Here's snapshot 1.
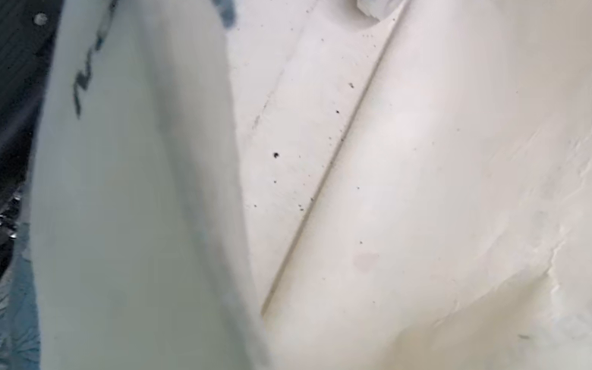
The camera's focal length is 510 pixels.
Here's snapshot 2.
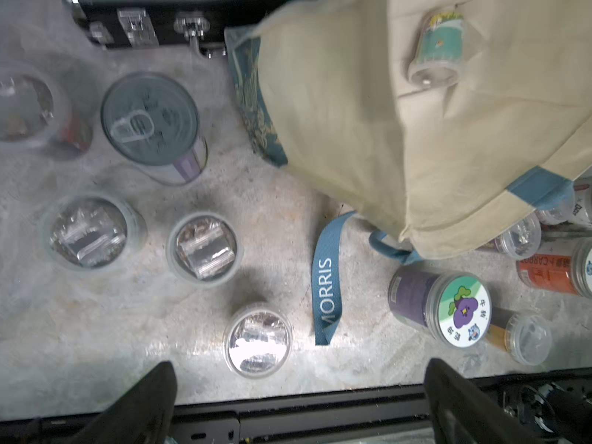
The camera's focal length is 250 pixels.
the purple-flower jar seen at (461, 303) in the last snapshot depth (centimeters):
27.4
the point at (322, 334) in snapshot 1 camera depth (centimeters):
26.6
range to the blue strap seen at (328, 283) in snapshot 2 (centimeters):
32.1
